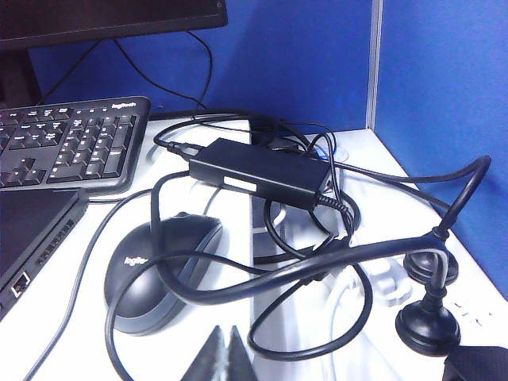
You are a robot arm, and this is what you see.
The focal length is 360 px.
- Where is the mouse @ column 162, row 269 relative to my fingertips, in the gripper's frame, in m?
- left: 0.046 m; down: 0.061 m; forward: 0.084 m
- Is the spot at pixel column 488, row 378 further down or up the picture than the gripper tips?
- down
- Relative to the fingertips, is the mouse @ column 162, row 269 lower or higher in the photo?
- higher
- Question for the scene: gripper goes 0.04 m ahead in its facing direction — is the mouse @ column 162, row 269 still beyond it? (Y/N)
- Y
